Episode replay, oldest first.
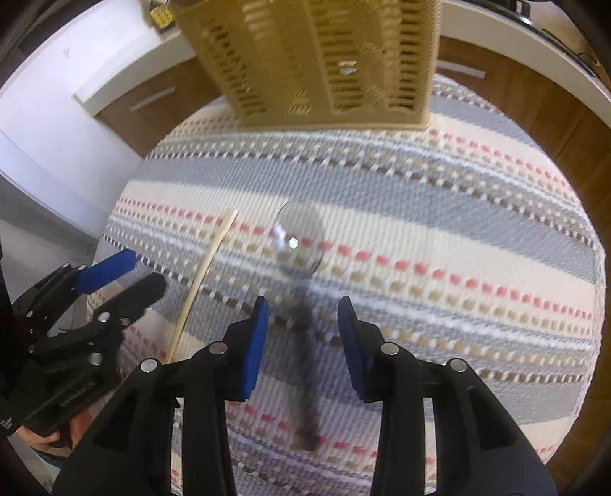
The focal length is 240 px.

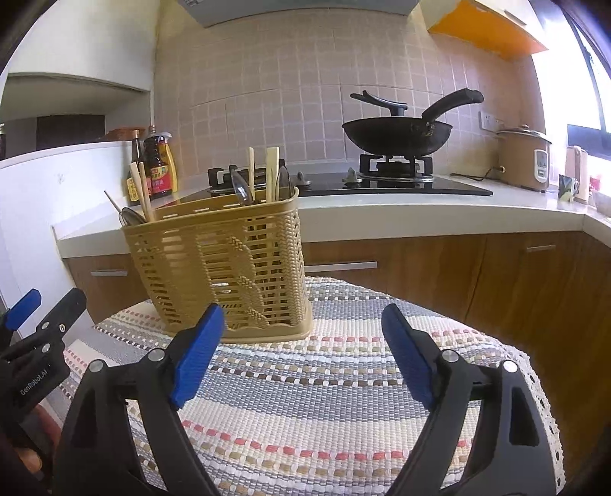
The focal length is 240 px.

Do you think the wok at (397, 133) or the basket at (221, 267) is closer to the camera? basket
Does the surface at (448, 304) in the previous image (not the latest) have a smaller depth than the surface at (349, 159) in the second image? Yes.
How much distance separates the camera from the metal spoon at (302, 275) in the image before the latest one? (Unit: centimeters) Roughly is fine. 15
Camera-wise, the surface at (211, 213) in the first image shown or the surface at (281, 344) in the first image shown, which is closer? surface at (281, 344) in the first image shown
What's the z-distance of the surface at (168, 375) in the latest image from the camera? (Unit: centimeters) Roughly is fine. 6
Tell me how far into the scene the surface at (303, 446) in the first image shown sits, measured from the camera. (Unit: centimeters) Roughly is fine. 11
